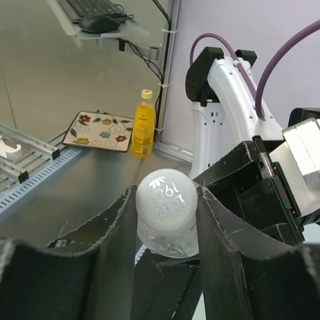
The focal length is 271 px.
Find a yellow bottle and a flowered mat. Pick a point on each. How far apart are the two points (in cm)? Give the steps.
Yellow bottle: pixel (143, 124), depth ~ 80.8 cm
Flowered mat: pixel (98, 130), depth ~ 94.2 cm
Difference in the image plane ~ 17.0 cm
Depth difference = 94.2 - 80.8 = 13.4 cm
Total distance = sqrt(difference in the image plane**2 + depth difference**2) = sqrt(17.0**2 + 13.4**2) = 21.6 cm
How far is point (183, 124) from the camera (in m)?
0.90
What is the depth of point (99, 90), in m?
1.03
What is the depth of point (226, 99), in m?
0.41
